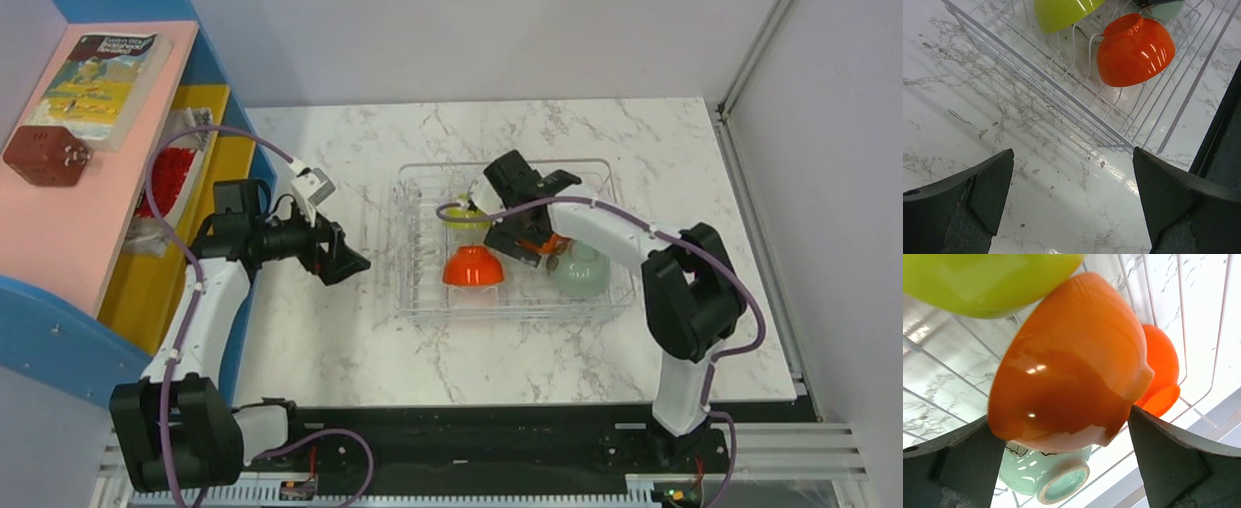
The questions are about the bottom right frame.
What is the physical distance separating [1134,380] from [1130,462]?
0.395m

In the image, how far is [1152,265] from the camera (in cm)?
19.6

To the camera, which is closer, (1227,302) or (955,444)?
(955,444)

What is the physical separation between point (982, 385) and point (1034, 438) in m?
0.115

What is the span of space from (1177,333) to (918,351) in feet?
0.933

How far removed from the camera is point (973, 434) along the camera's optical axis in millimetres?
95

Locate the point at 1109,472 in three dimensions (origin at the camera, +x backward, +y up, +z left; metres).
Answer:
(-0.440, -0.195, -0.083)

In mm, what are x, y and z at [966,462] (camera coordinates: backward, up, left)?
(-88, -35, 45)

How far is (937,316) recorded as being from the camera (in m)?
0.143

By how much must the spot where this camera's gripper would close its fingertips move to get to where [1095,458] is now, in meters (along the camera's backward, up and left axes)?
(-0.221, -0.116, -0.046)

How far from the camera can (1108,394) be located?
107mm

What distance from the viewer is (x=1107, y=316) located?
0.102 meters

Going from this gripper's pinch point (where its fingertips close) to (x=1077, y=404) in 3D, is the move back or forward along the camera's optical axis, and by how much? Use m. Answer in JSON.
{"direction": "back", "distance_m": 0.049}

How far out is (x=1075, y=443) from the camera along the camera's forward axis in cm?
10.8

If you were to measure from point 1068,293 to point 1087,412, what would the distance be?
5.8 cm

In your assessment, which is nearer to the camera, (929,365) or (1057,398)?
(1057,398)

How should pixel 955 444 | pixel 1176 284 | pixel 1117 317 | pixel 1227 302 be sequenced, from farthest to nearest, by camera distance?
1. pixel 1227 302
2. pixel 1176 284
3. pixel 1117 317
4. pixel 955 444

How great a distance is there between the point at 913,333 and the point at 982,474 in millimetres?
111

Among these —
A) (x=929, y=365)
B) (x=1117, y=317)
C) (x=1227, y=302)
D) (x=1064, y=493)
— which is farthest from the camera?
(x=1227, y=302)

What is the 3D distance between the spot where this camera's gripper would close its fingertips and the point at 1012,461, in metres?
0.070

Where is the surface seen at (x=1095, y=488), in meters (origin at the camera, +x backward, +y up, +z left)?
(-0.453, -0.235, -0.054)

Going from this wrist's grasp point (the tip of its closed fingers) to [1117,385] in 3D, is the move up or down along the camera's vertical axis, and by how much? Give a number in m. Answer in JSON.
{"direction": "up", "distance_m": 0.019}

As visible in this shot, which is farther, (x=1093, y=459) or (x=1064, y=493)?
(x=1093, y=459)

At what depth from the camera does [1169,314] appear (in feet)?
0.798

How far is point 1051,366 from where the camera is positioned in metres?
0.091

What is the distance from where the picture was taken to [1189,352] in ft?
1.009

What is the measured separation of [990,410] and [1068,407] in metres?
0.036
